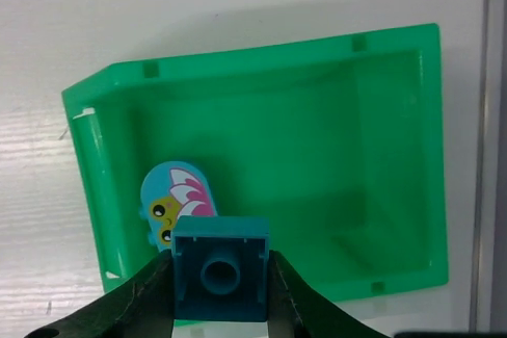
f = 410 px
Question: Assuming the blue brick near column 220, row 269 stays put, should the green container near column 312, row 98 be carried down or up in the picture to reach it?
Answer: Down

Question: To get the blue brick near column 220, row 269 over to the green container near column 312, row 98, would it have to go right or left in the image?
Answer: Right

Question: To reach where the green container near column 312, row 98 sits, must the blue brick near column 220, row 269 move closer to the camera or farther from the camera?
Answer: Farther

